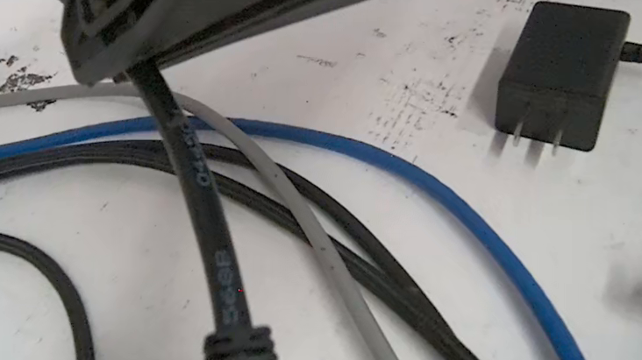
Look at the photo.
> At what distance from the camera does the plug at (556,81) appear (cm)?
It's about 20.6 cm away.
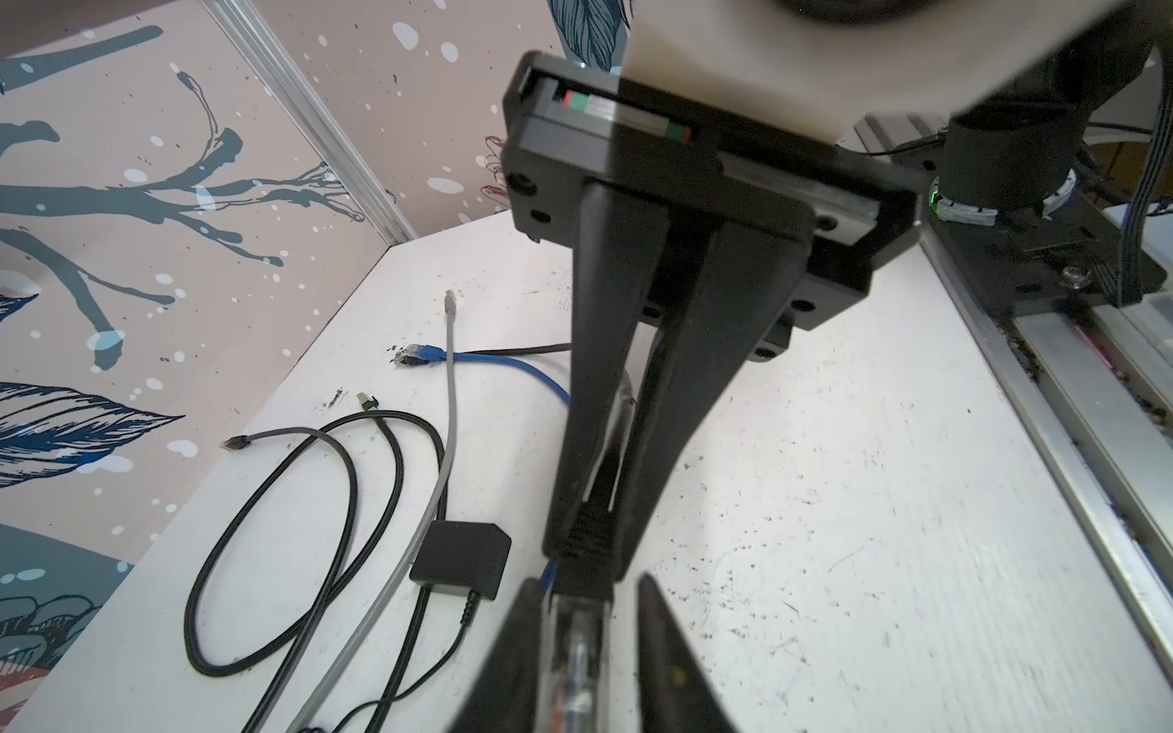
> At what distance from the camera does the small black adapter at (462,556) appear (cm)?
It's about 24.4 cm away.
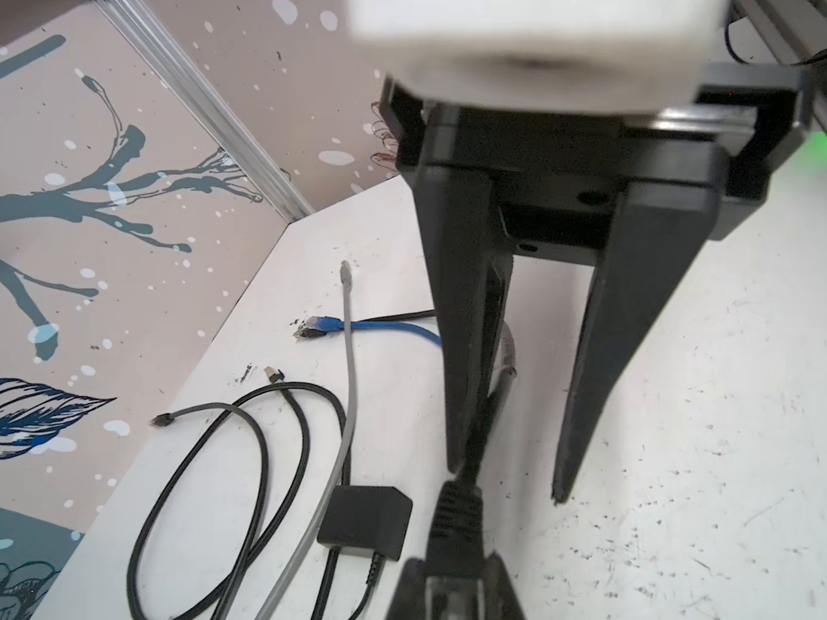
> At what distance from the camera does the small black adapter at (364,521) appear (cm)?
It's about 24.8 cm away.
